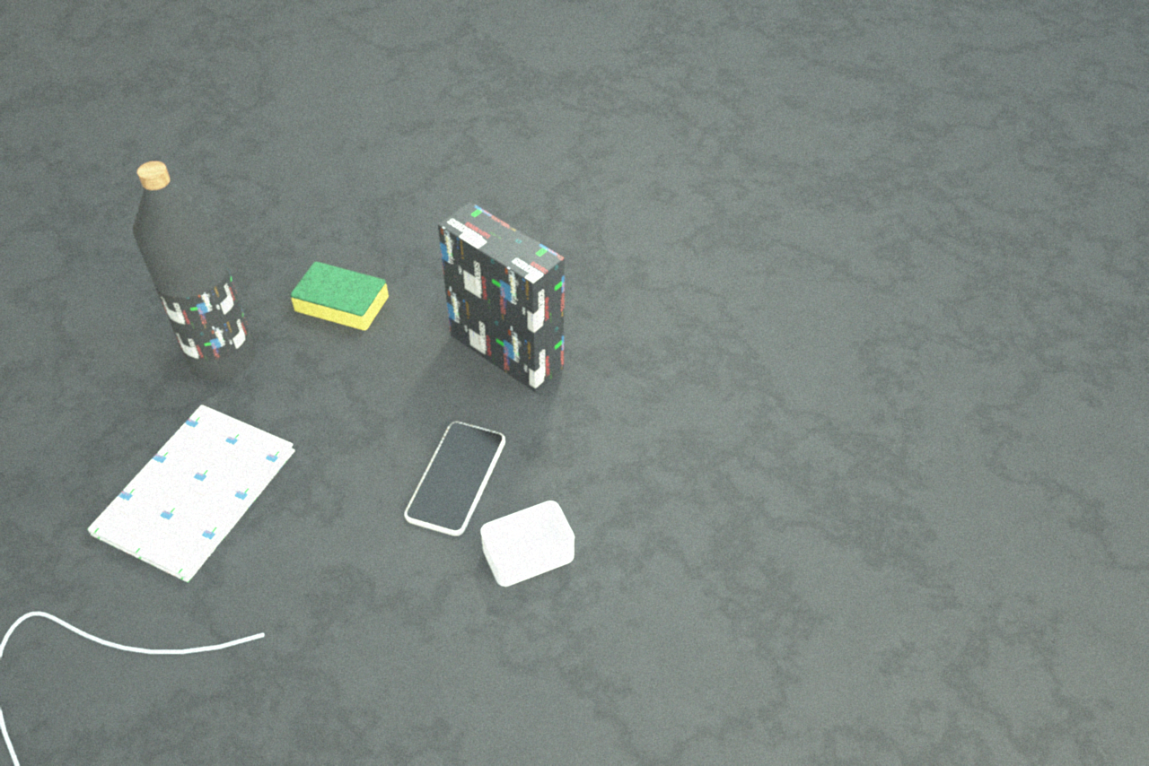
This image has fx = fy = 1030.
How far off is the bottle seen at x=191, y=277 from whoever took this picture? 1.21 m
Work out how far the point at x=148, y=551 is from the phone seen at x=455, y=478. 0.36 m
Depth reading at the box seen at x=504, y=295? 1.25 m
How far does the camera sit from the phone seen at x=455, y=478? 1.25 m
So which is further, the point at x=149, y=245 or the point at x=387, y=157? The point at x=387, y=157
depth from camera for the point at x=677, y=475 1.26 m
